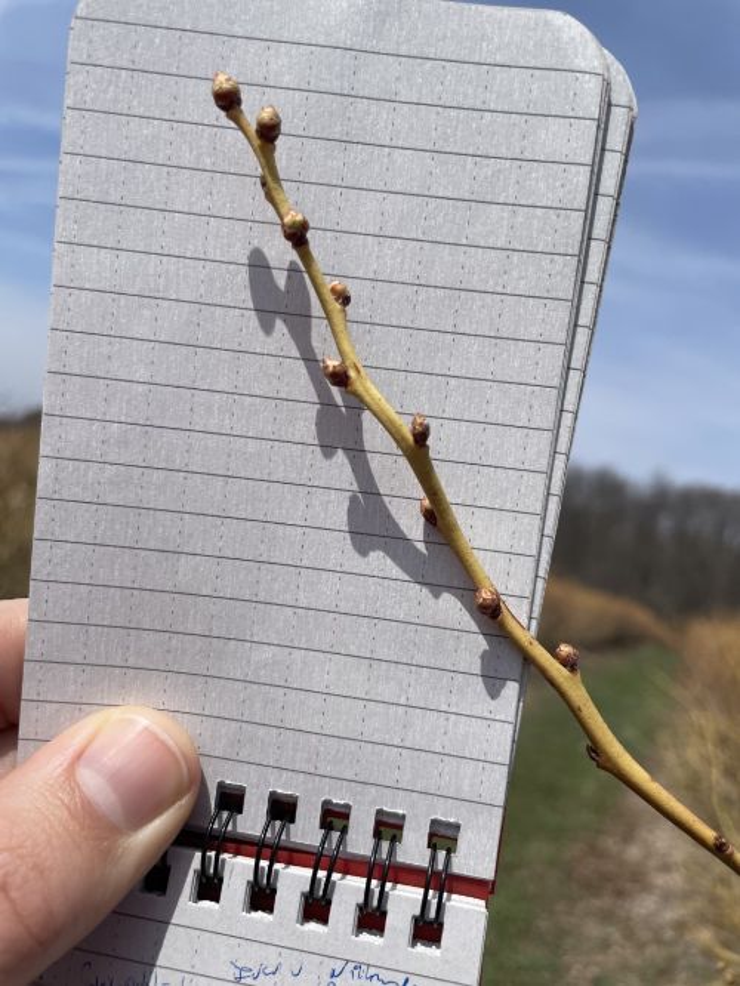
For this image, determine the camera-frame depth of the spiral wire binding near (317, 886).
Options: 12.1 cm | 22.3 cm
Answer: 22.3 cm
